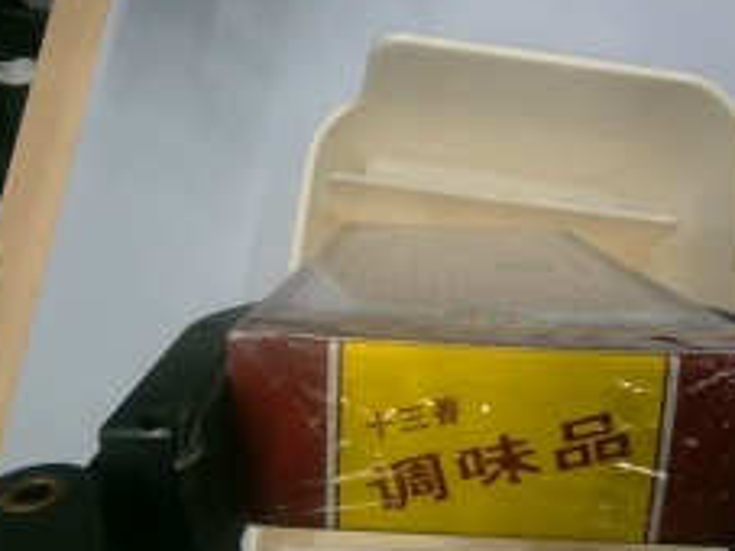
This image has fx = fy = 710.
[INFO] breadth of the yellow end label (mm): 19
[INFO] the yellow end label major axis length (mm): 33
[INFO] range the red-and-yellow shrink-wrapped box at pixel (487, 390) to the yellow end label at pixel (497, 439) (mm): 5
